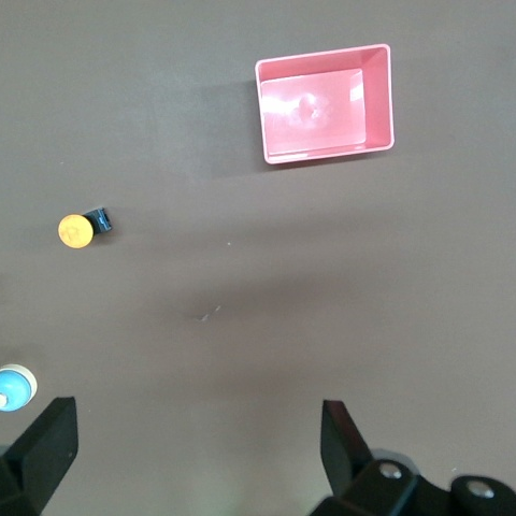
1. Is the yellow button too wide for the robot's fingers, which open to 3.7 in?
Nope
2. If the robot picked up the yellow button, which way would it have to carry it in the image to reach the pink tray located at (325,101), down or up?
Up
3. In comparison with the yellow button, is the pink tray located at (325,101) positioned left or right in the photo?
Right
